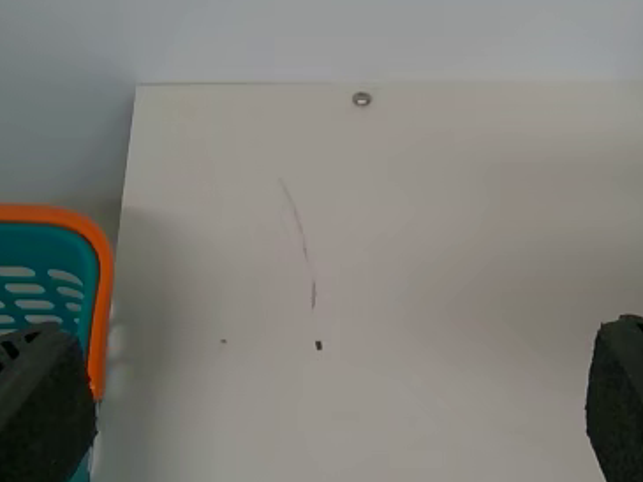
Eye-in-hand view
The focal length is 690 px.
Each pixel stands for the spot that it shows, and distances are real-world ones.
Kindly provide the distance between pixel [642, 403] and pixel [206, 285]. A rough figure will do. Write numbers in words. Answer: thirty-eight centimetres
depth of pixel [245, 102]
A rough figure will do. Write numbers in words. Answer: fifty-three centimetres
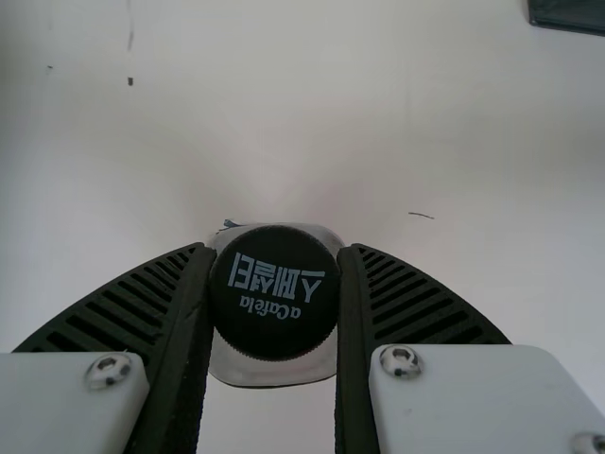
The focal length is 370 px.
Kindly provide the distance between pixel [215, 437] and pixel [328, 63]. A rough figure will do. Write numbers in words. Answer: thirty-one centimetres
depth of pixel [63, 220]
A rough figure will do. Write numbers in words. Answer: twenty-six centimetres
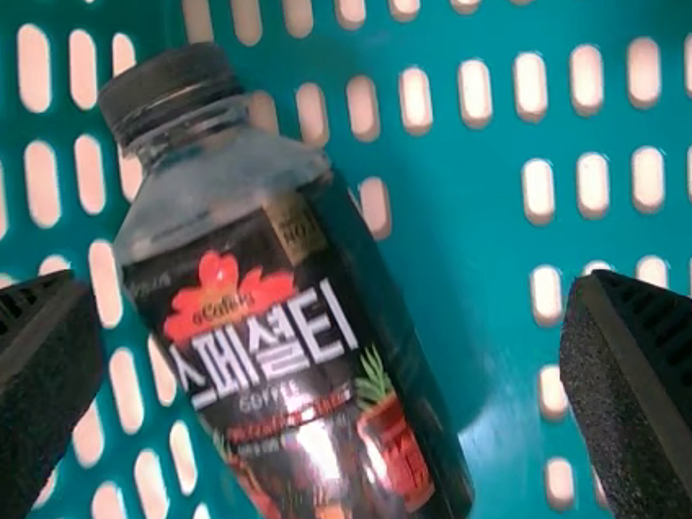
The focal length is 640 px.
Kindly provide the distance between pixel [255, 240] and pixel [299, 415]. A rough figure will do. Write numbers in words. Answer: five centimetres
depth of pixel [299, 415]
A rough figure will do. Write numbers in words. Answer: eighteen centimetres
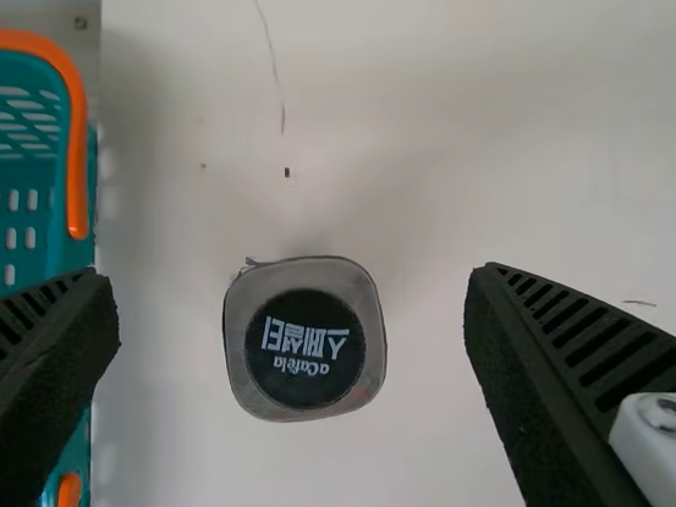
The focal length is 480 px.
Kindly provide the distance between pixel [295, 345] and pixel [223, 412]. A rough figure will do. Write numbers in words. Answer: eighteen centimetres
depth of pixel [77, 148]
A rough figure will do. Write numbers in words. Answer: twenty-five centimetres
